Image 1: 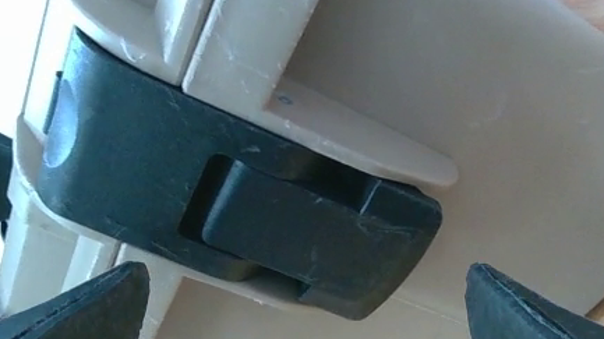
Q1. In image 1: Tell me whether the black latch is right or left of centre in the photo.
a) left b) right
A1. a)

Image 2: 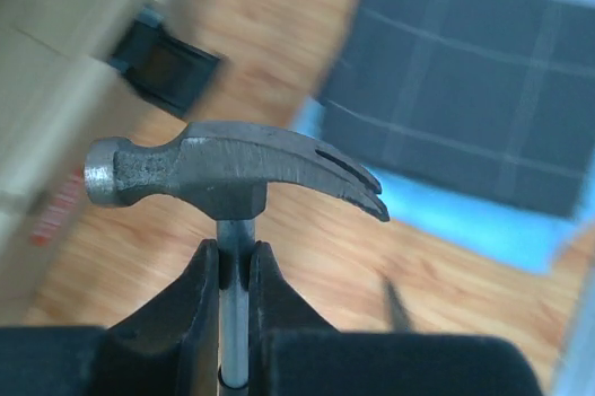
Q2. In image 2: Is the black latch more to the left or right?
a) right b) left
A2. b)

